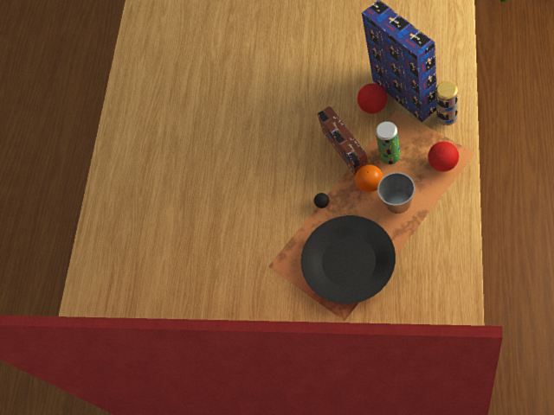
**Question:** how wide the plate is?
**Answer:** 0.8 feet

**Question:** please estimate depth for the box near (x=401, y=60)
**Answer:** 6.1 feet

